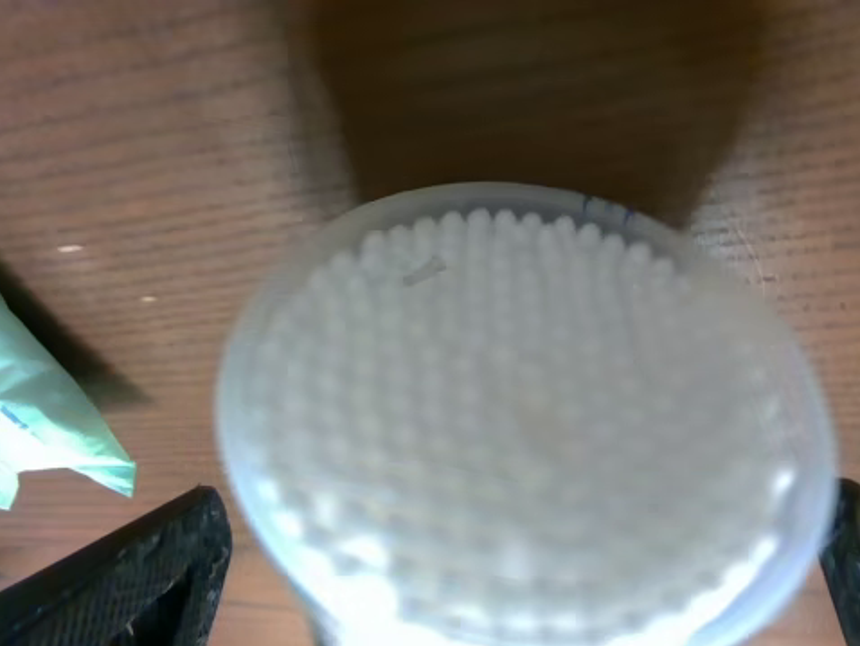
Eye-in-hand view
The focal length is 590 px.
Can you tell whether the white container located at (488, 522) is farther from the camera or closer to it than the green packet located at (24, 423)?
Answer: closer
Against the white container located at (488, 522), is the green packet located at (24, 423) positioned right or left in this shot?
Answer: left
